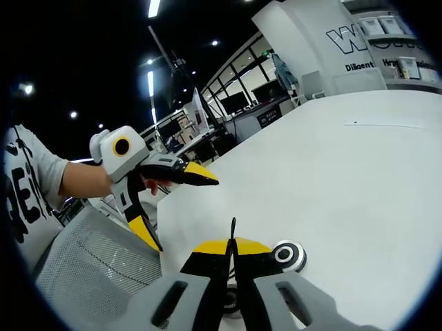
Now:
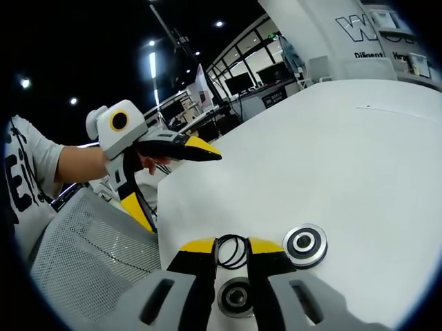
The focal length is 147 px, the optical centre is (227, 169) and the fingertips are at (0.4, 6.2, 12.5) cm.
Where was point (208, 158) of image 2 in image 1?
[206, 183]
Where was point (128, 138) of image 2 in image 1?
[130, 163]
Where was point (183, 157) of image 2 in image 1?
[183, 181]
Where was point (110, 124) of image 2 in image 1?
[113, 149]
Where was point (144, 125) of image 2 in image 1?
[145, 150]
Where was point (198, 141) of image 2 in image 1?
[196, 167]
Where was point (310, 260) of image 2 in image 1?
[290, 269]
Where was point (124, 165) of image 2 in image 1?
[128, 188]
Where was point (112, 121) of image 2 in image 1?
[115, 147]
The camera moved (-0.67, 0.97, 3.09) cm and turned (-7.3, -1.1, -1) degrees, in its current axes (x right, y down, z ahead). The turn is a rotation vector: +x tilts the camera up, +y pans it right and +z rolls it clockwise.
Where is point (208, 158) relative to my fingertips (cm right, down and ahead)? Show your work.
Same point in image 1: (206, 183)
Lens distortion: small
With the camera's turn undone = (206, 183) rotated by (7.3, 1.1, 1) degrees = (209, 164)
Parallax in y = 164 - 158 = 6 px, too small to triangulate
Depth by eye ≈ 17.5 cm
Right of the camera = (x - centre x) · depth / focal length = (208 - 227) · 17.5 / 147 = -2.3 cm
Down from the camera = (y - centre y) · depth / focal length = (158 - 169) · 17.5 / 147 = -1.3 cm
Offset = (right, down, depth) - fingertips = (-2.3, -1.3, 17.5) - (0.4, 6.2, 12.5) = (-2.7, -7.5, 5.0) cm
Between the fingers? no
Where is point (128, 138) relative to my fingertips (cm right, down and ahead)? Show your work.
Same point in image 1: (130, 163)
Lens distortion: too large to triangulate
Depth by eye ≈ 17.1 cm
Right of the camera ≈ -14.2 cm
Down from the camera ≈ -4.3 cm
Offset = (right, down, depth) - fingertips = (-14.2, -4.3, 17.1) - (0.4, 6.2, 12.5) = (-14.6, -10.5, 4.6) cm
Between the fingers? no
